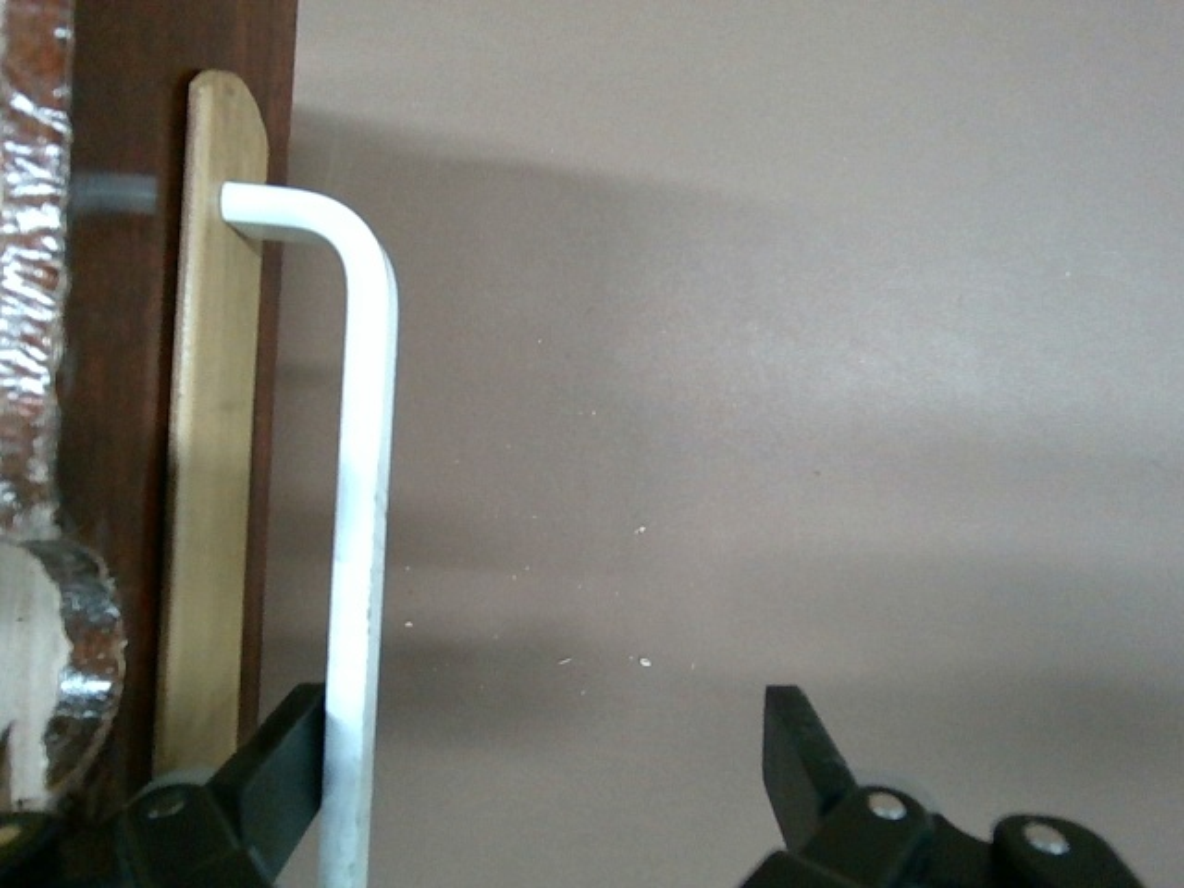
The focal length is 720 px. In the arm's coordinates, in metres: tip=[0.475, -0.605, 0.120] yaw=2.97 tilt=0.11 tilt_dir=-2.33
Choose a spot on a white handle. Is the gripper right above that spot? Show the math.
White handle: pixel (265, 211)
Going straight down, the gripper lands at: (554, 609)
Offset right in the picture ≈ -0.051 m
Offset up in the picture ≈ 0.107 m
Picture right, in the arm's axes = (cos(yaw), sin(yaw)) = (cos(2.97), sin(2.97)) = (-0.985, 0.171)
Picture up, in the arm's axes = (-sin(yaw), cos(yaw)) = (-0.171, -0.985)
Move = offset right × picture right + offset up × picture up = -0.051 × (-0.985, 0.171) + 0.107 × (-0.171, -0.985) = (0.032, -0.114) m
Target = tip + move = (0.475, -0.605) + (0.032, -0.114) = (0.507, -0.719) m
Distance to move = √(0.032² + (-0.114)²) = 0.118 m
Lined up (within 0.02 m)? 0.118 ≥ 0.02, so no
